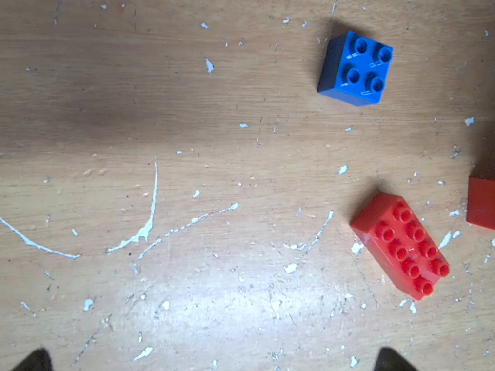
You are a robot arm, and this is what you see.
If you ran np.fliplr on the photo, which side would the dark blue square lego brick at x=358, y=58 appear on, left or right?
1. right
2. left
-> 2.
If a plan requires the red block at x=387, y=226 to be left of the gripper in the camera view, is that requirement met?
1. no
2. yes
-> 1.
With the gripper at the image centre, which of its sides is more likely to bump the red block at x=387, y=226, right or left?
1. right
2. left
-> 1.
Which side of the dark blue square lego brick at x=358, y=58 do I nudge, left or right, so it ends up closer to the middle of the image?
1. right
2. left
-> 1.
